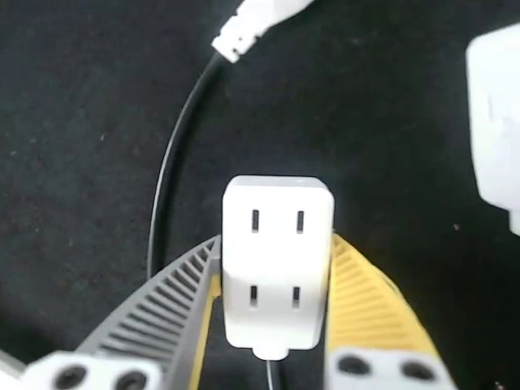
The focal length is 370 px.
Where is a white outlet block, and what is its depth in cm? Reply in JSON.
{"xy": [278, 275], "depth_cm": 11.0}
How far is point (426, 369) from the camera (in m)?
0.074
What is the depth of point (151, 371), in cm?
7.2
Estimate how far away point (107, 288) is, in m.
0.143
